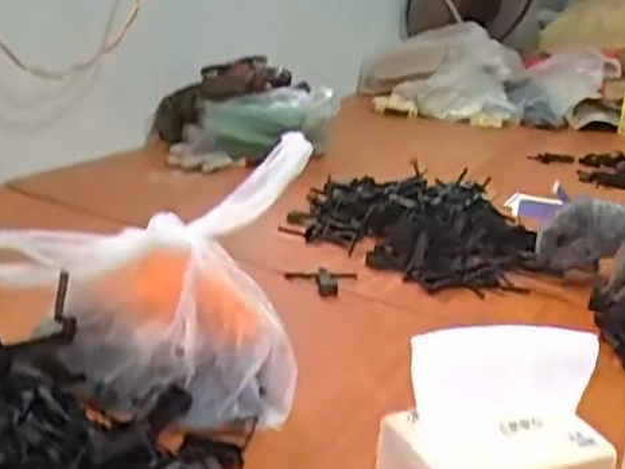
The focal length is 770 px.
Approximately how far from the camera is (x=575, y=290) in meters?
0.916

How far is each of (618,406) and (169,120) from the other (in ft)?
3.007

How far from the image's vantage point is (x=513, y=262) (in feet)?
3.256

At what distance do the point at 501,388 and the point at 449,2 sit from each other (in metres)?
1.922

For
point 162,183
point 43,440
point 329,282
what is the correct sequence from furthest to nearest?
point 162,183, point 329,282, point 43,440

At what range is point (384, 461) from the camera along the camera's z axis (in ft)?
1.749

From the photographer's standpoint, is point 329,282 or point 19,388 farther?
point 329,282

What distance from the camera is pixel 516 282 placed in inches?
35.63

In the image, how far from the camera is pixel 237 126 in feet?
4.399

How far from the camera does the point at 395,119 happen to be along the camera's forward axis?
6.267 feet

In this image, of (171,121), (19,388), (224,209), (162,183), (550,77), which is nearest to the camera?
(19,388)

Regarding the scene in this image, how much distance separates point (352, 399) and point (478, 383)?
157 millimetres

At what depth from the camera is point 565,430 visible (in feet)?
1.681

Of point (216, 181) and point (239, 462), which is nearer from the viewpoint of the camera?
point (239, 462)

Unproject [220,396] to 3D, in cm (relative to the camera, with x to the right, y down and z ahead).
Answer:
(-7.2, 12.7, 60.3)

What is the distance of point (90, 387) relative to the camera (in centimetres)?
61.9

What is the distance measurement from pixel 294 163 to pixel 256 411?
0.215 meters

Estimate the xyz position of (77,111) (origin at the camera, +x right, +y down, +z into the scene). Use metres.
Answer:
(-0.503, -0.264, 1.641)

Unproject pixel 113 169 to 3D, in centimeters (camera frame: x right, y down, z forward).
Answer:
(-31.8, -10.4, 122.6)

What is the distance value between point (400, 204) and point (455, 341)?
477 mm

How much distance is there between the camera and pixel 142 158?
1.229 metres

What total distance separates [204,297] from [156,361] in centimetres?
6.6
